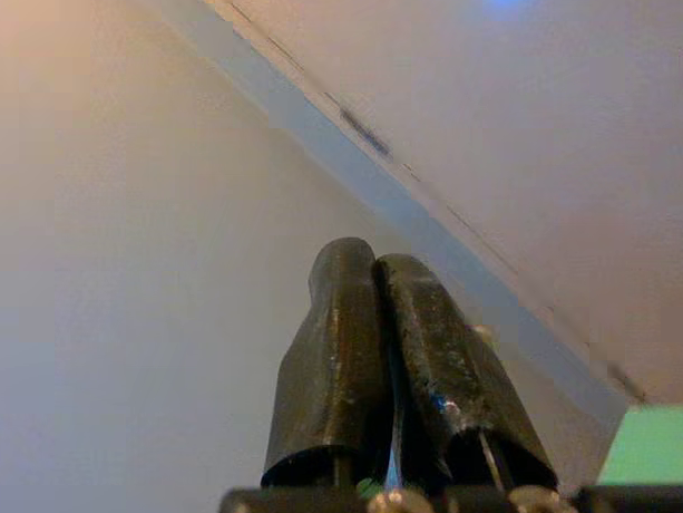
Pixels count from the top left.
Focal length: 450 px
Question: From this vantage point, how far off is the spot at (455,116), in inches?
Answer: Approx. 29.6 inches.

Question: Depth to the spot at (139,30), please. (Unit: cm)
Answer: Approx. 78.7 centimetres.

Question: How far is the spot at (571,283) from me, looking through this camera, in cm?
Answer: Approx. 83.4 centimetres.

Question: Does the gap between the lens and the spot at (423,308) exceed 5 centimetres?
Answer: Yes.

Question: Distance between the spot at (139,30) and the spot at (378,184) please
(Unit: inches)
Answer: Approx. 20.0 inches.

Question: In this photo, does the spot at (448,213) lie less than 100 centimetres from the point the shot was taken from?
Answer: Yes.

